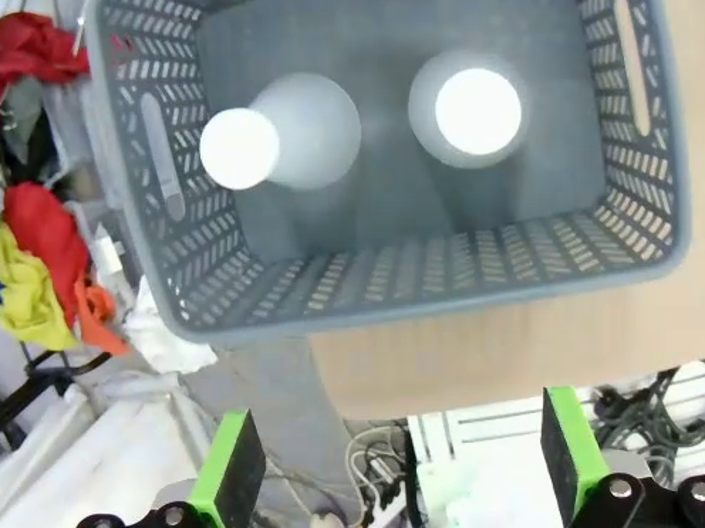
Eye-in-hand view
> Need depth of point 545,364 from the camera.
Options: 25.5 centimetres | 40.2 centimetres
40.2 centimetres
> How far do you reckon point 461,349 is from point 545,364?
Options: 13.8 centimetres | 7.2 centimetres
7.2 centimetres
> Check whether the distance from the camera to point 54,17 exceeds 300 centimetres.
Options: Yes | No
No
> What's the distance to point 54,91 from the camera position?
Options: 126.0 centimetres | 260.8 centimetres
126.0 centimetres
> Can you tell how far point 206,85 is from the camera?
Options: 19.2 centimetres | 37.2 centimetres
37.2 centimetres
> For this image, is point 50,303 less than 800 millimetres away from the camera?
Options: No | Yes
No
